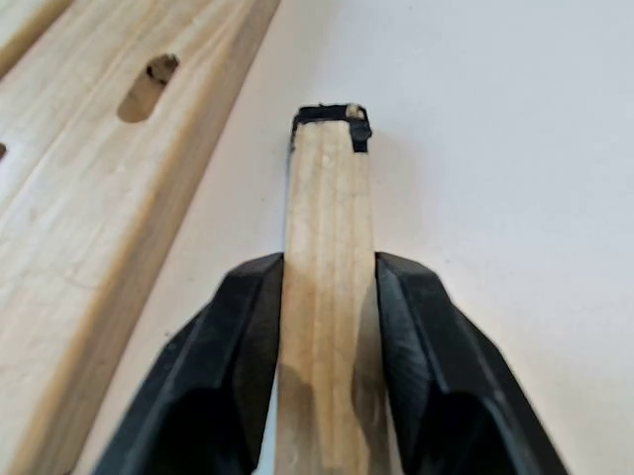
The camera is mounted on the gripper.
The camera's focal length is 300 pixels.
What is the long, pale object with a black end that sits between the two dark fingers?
It is a piece of wood with black material on its end.
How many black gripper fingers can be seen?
There are two black gripper fingers.
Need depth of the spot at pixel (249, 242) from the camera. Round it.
11 cm.
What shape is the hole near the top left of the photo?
It is an elongated slot with rounded ends.
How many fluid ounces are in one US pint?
16 fluid ounces
